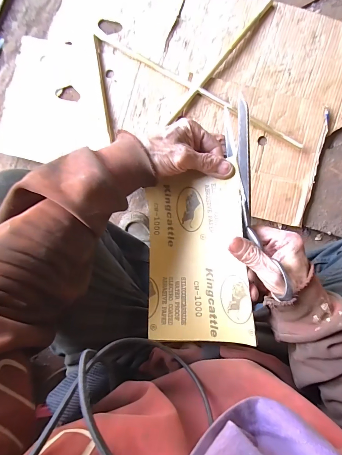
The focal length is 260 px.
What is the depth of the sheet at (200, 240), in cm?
33.1
